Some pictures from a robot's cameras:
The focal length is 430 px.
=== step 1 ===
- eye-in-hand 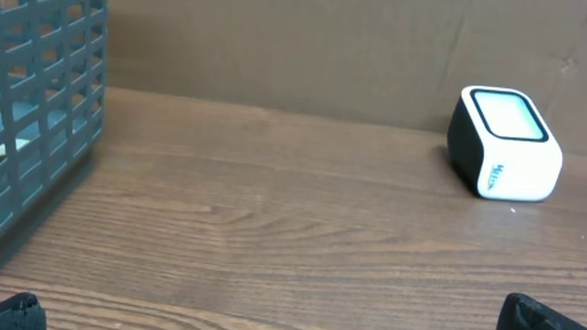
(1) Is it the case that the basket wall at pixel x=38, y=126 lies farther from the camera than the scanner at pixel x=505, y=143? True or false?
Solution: false
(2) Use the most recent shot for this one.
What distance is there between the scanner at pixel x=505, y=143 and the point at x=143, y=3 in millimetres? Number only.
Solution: 490
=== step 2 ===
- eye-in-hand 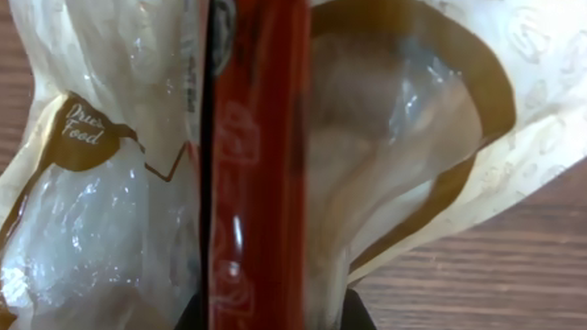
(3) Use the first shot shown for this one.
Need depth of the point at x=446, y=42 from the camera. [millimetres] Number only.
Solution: 575
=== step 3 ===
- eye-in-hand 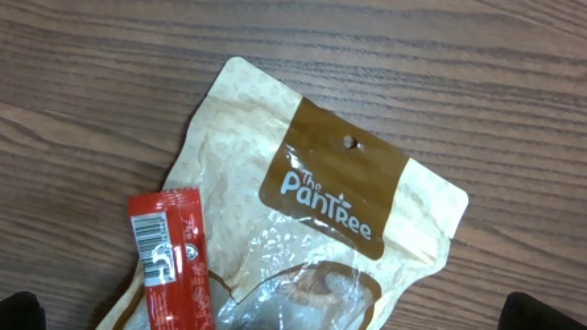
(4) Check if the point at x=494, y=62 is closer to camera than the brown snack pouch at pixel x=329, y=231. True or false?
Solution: false
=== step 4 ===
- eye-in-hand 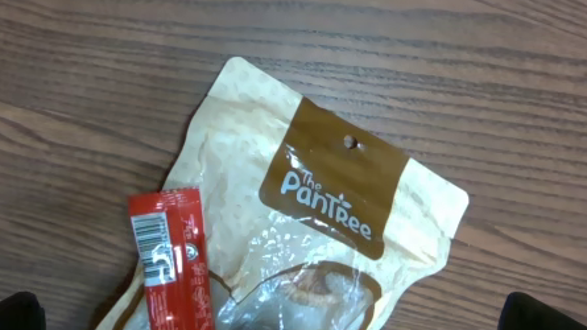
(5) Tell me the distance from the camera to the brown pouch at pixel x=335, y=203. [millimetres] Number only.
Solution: 212
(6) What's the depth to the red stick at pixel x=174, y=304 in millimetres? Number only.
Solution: 190
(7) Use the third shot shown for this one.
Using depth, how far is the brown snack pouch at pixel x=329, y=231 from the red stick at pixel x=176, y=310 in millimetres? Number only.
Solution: 80
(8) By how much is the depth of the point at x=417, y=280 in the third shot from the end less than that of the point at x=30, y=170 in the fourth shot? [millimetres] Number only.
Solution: 39
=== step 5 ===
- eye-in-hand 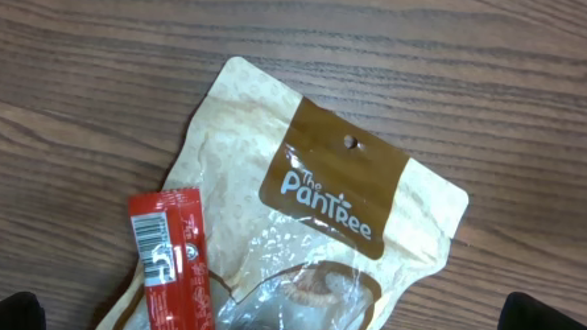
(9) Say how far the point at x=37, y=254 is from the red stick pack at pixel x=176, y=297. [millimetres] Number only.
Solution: 78
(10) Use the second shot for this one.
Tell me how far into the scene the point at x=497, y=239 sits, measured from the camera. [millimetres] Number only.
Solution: 164
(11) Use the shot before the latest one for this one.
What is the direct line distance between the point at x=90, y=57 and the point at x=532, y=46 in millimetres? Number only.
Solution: 246
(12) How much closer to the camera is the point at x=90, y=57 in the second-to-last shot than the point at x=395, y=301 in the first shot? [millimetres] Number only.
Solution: 128
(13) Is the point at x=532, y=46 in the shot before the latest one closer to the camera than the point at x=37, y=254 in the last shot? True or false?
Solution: false
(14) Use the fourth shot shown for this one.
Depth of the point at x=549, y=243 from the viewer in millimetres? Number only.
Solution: 265
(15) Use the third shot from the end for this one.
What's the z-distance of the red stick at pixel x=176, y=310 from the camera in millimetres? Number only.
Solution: 192
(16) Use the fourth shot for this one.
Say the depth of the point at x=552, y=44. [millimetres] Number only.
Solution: 261
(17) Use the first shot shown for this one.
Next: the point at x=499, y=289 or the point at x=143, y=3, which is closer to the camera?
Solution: point at x=499, y=289
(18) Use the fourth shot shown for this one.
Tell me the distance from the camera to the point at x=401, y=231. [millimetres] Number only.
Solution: 228
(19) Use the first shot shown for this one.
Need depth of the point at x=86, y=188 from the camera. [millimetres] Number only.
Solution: 400
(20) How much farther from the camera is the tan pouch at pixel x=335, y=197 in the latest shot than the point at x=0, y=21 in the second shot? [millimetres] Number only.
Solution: 74
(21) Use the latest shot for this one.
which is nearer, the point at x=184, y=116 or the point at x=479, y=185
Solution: point at x=184, y=116
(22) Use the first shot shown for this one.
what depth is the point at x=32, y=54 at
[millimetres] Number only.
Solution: 265
